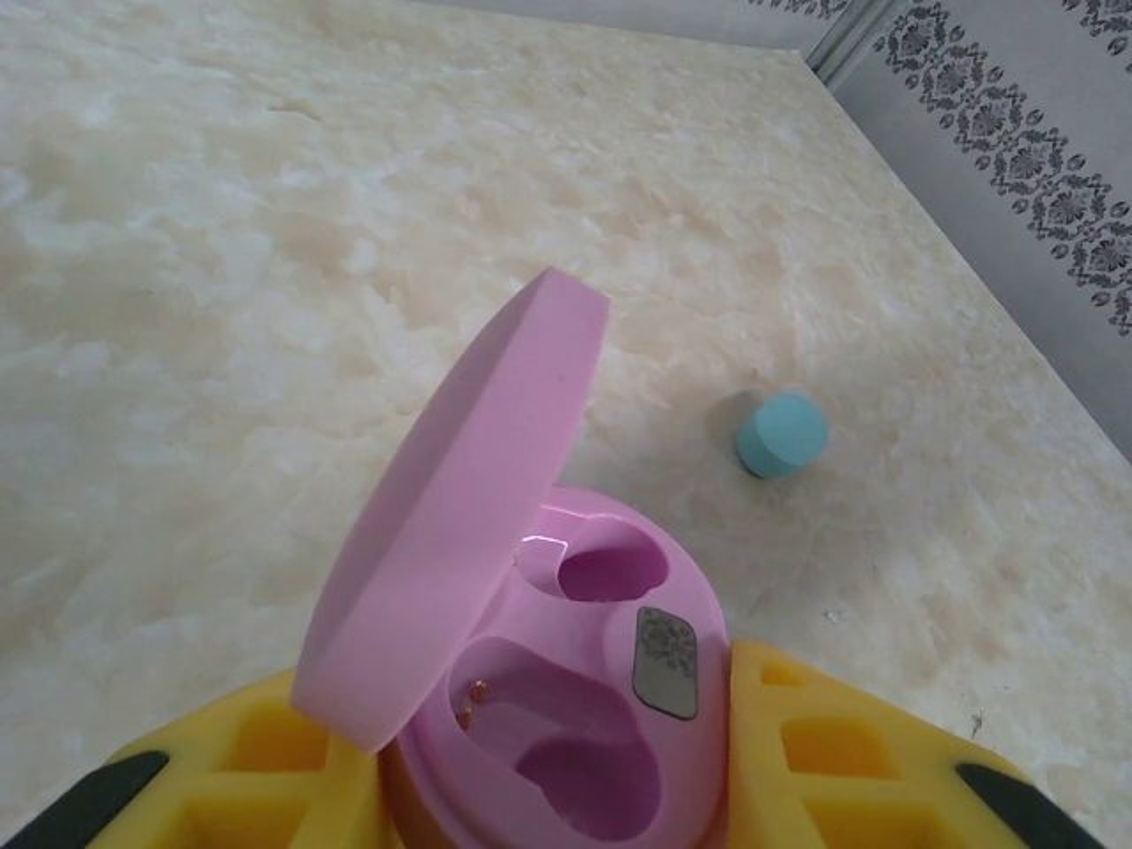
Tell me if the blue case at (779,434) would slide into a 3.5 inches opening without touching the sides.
Yes.
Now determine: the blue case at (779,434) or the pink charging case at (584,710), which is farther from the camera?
The blue case.
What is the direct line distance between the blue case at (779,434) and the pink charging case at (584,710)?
Approximately 33.1 centimeters.
